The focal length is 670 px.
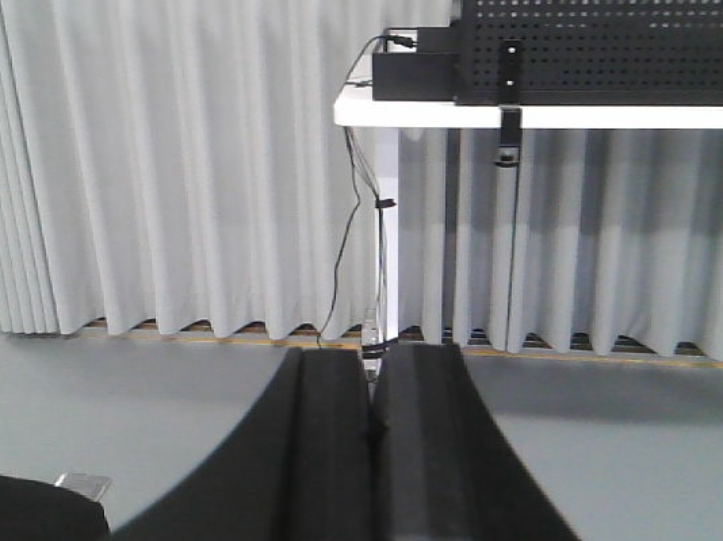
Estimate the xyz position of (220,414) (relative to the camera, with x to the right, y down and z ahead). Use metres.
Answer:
(-0.351, 0.356, 1.702)

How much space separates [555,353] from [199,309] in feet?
3.458

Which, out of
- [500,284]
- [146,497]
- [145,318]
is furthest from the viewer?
[145,318]

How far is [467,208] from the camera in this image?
175.1 centimetres

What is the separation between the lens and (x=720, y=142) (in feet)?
5.410

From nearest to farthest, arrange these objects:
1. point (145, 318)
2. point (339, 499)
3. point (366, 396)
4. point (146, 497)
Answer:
point (339, 499), point (366, 396), point (146, 497), point (145, 318)

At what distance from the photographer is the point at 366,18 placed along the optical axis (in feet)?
5.309

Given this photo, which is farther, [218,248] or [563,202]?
[218,248]

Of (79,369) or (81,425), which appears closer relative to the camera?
(81,425)

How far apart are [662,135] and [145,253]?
1.443 metres

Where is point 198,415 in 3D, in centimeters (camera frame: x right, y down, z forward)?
(-40.3, 35.8, 169.8)

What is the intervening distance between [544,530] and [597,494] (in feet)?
4.963

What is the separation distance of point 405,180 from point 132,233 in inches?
32.13

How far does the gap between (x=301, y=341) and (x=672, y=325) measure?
103.1 centimetres

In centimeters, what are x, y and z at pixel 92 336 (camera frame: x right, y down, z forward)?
(-81.2, 19.6, 206.5)

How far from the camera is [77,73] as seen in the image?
1.730 metres

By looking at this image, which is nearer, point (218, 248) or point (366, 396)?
point (366, 396)

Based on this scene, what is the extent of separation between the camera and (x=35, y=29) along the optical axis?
1.702 meters

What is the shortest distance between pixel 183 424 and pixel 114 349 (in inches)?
17.76

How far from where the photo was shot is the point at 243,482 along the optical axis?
79 millimetres

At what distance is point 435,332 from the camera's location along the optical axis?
75.22 inches

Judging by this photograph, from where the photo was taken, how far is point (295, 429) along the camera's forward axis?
0.094 m

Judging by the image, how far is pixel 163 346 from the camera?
1997 mm
